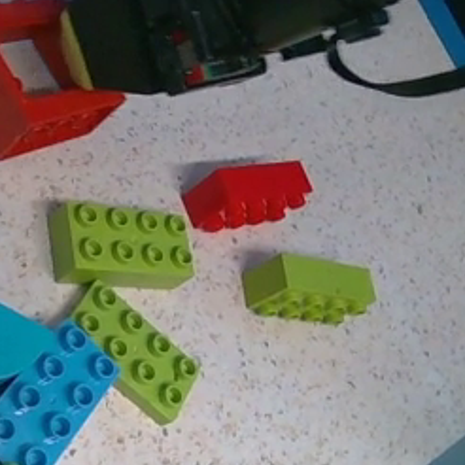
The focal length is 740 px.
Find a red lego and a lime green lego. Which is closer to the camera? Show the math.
Red lego: at (235, 195), depth ~ 36.1 cm
Lime green lego: at (155, 378), depth ~ 31.5 cm
Compare the depths: 31.5 < 36.1
Closer to the camera: lime green lego
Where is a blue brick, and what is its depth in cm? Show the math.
Position in the image: (31, 426)
Edges: (13, 383), (73, 438)
Apparent span = sqrt((73 - 13)**2 + (438 - 383)**2) = 81 px
True span ~ 3.0 cm
Depth = focal length * true span / apparent span = 740 * 3.0 / 81 = 27.4 cm
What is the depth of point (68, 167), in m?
0.35
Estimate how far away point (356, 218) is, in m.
0.46
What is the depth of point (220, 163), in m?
0.41
